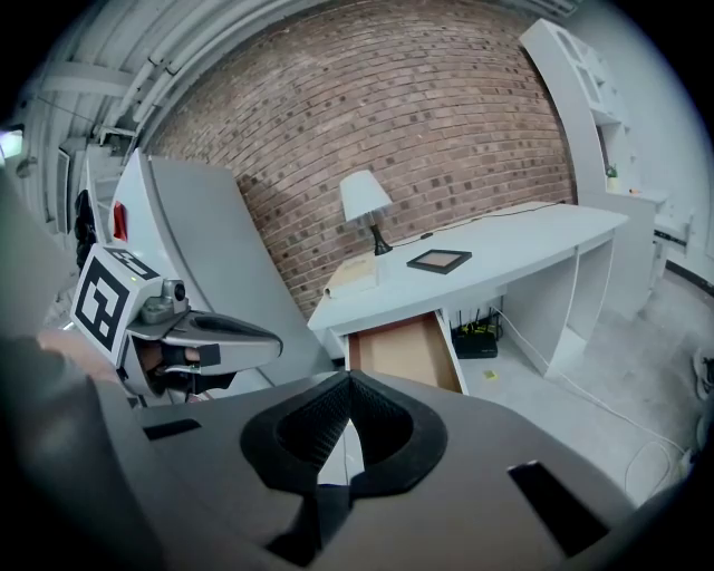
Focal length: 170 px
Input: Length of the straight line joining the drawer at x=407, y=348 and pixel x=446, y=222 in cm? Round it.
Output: 69 centimeters
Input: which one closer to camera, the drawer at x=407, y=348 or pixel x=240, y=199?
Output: the drawer at x=407, y=348
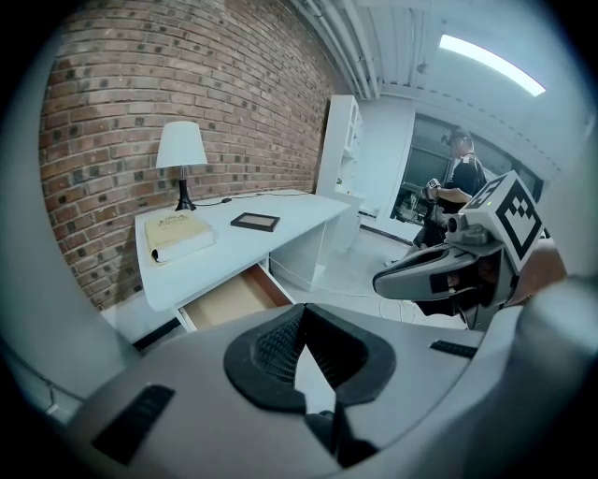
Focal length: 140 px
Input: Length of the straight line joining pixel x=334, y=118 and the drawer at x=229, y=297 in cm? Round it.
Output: 192 centimeters
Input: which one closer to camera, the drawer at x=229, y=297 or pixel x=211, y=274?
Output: pixel x=211, y=274
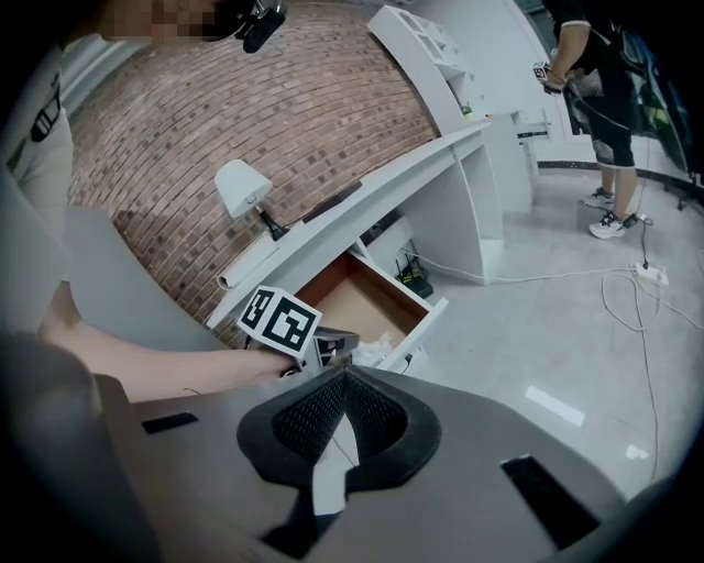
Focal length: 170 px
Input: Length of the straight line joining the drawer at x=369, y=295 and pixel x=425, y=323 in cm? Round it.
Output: 24 centimeters
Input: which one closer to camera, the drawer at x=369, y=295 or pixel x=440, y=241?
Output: the drawer at x=369, y=295
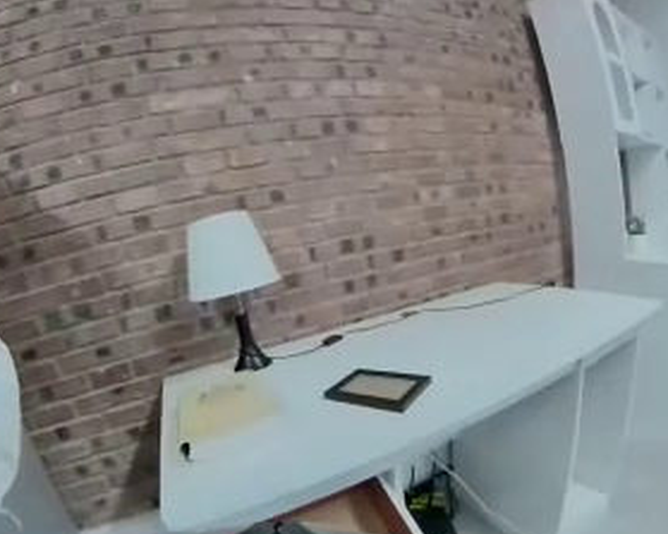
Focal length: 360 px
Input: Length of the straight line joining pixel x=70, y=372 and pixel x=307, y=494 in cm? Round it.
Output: 73 centimeters
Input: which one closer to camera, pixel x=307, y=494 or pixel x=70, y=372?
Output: pixel x=307, y=494
